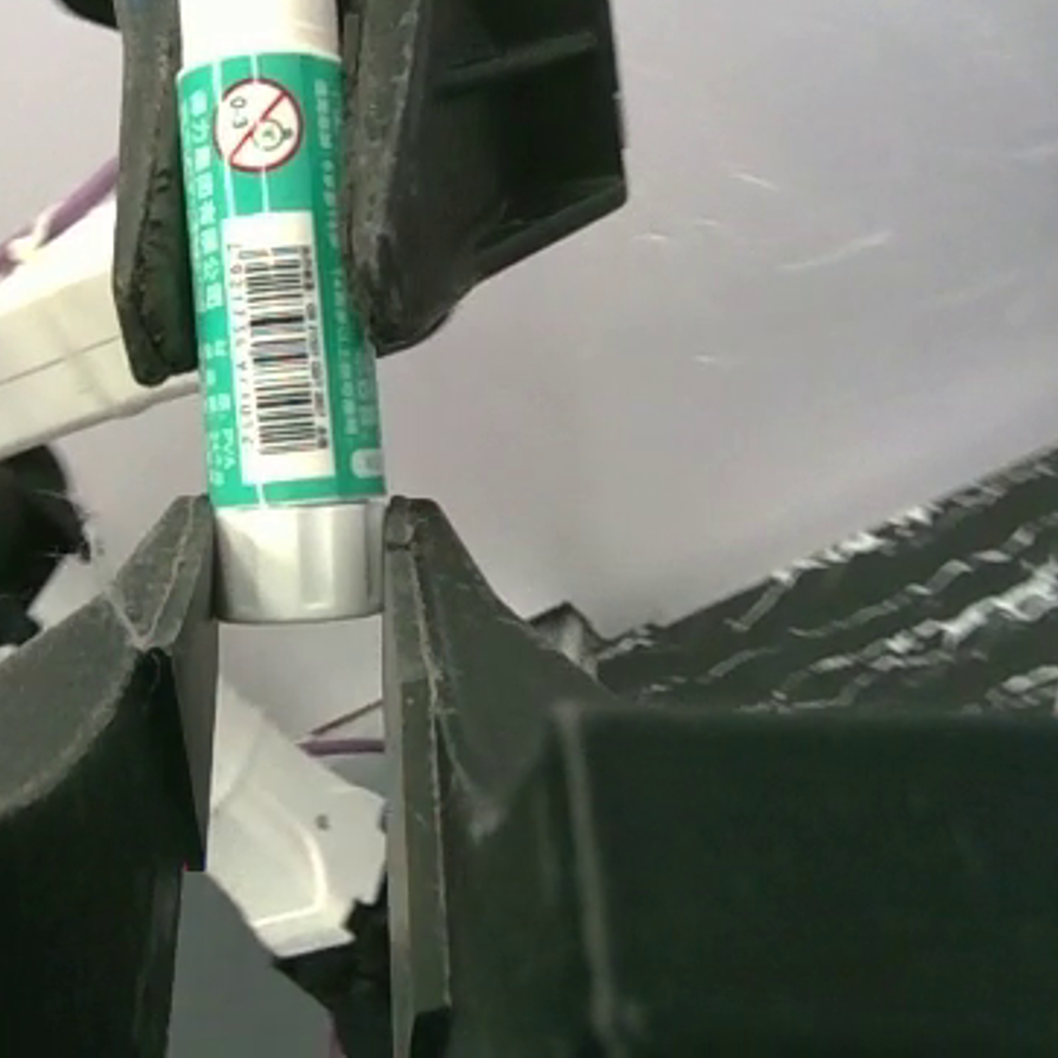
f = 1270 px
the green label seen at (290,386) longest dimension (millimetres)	47
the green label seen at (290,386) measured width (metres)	0.015
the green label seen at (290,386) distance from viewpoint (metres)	0.132
